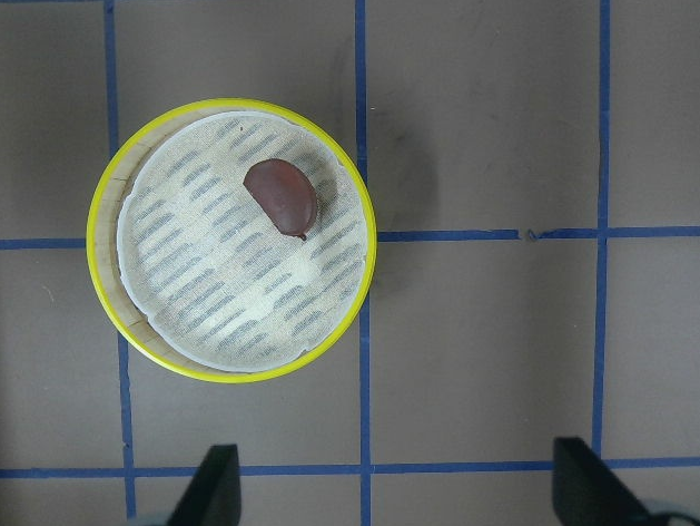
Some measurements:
Measured from the camera, the farther of the spot at column 240, row 194 and the spot at column 380, row 339 is the spot at column 380, row 339.
The depth of the spot at column 401, row 177 is 0.504 m.
The spot at column 663, row 405 and the spot at column 128, row 389 are 0.549 m apart.
The spot at column 128, row 389 appears at a camera distance of 0.529 m.
From the viewpoint of this photo, the spot at column 663, row 405 is 0.522 m away.
